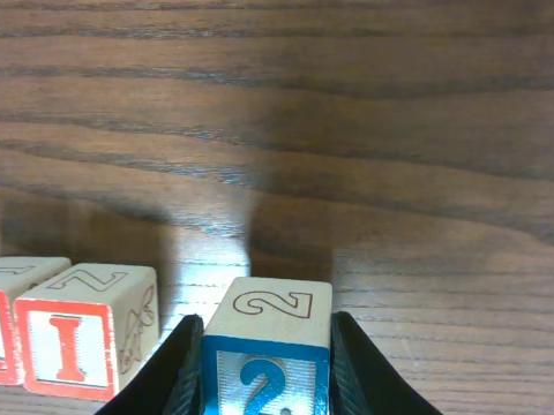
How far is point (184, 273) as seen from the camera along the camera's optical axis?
12.6 cm

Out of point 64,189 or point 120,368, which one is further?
point 64,189

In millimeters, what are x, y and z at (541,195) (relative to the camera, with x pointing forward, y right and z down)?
(111, 76, -4)

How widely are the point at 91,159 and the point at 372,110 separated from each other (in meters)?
0.091

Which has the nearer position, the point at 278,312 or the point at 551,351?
the point at 278,312

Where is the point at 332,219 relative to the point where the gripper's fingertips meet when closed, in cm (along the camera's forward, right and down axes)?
(2.3, 2.2, -3.1)

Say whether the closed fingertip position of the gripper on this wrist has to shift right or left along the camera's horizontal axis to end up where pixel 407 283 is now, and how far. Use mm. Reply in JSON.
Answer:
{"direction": "right", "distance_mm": 46}

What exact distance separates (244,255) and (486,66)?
9.0 cm

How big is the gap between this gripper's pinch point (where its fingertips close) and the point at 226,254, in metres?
0.036

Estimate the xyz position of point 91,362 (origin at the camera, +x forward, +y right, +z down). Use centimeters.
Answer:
(10.1, -5.1, 4.3)

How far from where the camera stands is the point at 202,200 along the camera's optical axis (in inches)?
4.75

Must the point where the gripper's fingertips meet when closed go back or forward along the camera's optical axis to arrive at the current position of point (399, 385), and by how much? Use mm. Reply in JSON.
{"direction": "back", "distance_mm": 32}

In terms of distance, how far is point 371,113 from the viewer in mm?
111

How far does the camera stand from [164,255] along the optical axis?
0.125 metres

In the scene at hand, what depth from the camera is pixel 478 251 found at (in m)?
0.116

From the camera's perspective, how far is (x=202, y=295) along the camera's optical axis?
0.126m

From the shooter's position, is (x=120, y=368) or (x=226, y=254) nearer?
(x=120, y=368)

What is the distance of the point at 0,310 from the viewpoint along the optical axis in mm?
101

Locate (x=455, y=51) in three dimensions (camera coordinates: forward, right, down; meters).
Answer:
(0.106, 0.050, -0.044)

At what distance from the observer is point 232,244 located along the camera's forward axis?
12.2 cm

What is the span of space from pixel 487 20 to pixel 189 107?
88 millimetres

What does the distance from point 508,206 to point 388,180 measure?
0.035 m

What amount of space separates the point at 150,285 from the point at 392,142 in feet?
0.292

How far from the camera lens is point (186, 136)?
0.117 m

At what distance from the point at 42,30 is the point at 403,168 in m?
0.122
